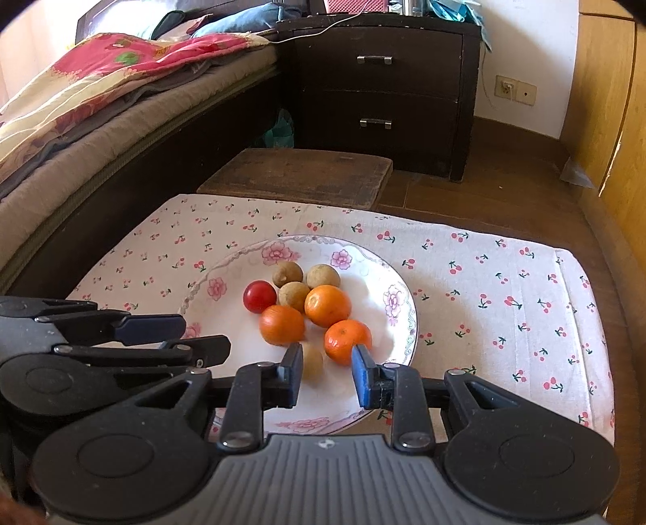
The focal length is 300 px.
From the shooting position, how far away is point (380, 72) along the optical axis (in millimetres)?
658

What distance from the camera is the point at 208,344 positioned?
166 mm

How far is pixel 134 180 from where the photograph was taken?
0.398 m

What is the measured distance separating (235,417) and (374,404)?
0.170 feet

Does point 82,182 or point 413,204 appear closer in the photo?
point 82,182

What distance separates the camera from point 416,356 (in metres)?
0.219

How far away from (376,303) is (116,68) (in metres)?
0.724

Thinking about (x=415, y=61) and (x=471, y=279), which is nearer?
(x=471, y=279)

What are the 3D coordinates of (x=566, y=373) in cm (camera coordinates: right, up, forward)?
(19.9, -7.7, 18.1)

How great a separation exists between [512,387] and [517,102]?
3.909 ft

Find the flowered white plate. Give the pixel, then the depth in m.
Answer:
(404, 299), 0.220 m

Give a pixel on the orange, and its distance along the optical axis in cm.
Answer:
(282, 325), 20.9 cm

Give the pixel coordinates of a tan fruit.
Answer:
(313,360)

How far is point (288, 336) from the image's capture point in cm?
21.0

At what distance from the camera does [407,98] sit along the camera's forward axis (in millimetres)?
693

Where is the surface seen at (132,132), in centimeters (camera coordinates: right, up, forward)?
(-30.8, 23.7, 36.4)

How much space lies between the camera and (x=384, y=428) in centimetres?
18.3

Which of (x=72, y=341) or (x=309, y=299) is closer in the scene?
(x=72, y=341)

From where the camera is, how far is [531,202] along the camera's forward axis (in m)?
0.772

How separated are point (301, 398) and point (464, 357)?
5.01 inches
